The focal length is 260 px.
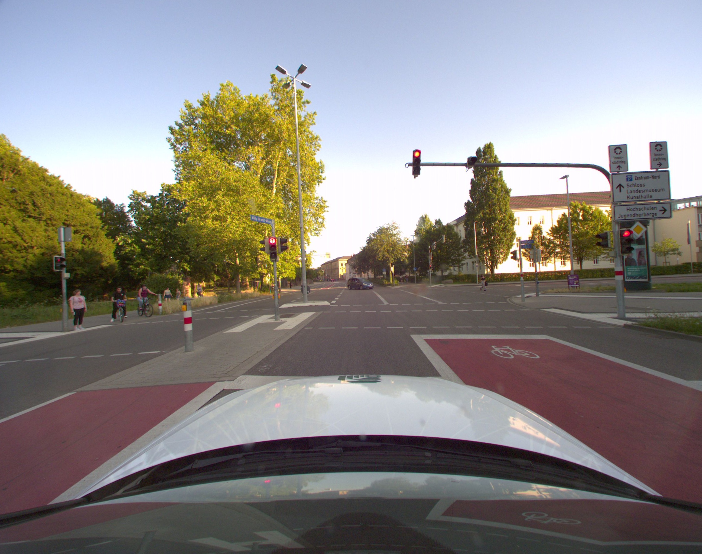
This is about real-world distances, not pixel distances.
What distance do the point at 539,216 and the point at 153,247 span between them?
68.1 meters

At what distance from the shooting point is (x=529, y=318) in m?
9.38

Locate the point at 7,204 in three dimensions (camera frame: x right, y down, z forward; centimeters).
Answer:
(-3398, -684, 2566)

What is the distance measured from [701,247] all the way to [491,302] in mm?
54001

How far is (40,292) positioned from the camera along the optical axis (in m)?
25.9

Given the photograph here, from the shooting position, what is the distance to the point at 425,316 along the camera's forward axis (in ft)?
33.0

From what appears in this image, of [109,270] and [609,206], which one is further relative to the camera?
[109,270]

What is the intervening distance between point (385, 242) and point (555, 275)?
2403 cm

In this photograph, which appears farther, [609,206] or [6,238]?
[6,238]

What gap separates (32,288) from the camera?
2486 cm

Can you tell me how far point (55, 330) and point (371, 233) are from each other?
43.1 m

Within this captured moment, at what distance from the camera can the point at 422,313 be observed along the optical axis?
1078 cm

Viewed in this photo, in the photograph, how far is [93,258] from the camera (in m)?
27.2

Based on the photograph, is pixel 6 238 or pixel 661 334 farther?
pixel 6 238

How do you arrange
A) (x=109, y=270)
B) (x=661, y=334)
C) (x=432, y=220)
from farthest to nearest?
1. (x=432, y=220)
2. (x=109, y=270)
3. (x=661, y=334)

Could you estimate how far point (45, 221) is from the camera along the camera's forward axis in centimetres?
2629

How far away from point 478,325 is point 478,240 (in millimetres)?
35616

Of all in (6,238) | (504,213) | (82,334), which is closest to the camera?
(82,334)

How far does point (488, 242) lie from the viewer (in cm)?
3876

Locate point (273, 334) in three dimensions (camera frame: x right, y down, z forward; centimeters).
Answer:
(-231, 165, 740)

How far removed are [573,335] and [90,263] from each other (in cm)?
3871

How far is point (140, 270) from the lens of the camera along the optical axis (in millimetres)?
38557

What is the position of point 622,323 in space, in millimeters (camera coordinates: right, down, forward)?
(8169, 1451, 8044)
